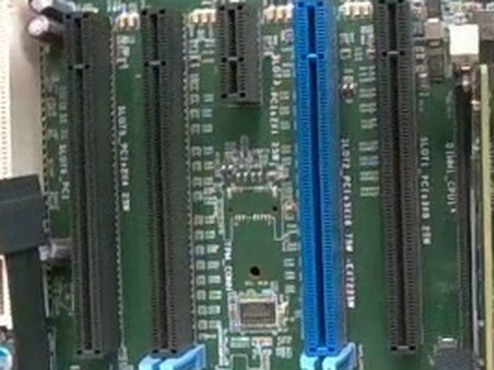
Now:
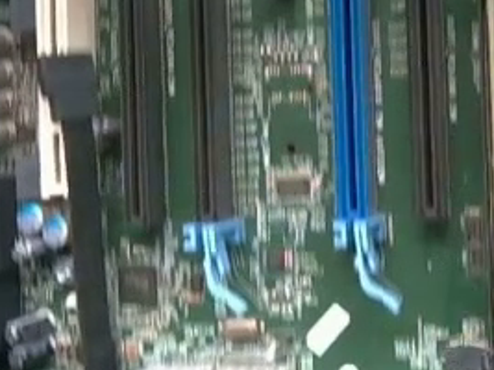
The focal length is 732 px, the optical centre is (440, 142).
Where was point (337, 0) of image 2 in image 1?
[305, 119]
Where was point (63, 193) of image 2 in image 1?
[7, 324]
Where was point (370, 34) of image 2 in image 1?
[340, 153]
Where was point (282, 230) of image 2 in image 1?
[245, 357]
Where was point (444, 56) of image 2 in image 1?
[418, 176]
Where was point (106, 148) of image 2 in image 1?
[55, 268]
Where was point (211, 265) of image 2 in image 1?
out of view
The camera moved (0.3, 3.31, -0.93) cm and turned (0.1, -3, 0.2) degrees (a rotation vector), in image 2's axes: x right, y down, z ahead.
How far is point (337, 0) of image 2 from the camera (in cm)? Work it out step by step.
Match in image 1: (305, 119)
Lens distortion: small
Corrected for the turn = (305, 119) rotated by (-0.1, 3, -0.2) degrees = (344, 121)
Parallax in y = 121 - 0 = 121 px
Pixels from centre = 121 - 142 = -21 px
Depth = (focal length · move down - pixels from centre · move ahead) / parallax = (732 · 3.31 - (-21) · (-0.93)) / 121 = (2422.92 - 19.53) / 121 = 2403.39 / 121 = 19.9 cm
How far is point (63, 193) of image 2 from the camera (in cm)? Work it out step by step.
Match in image 1: (7, 324)
Lens distortion: too large to triangulate
Depth ≈ 19.7 cm
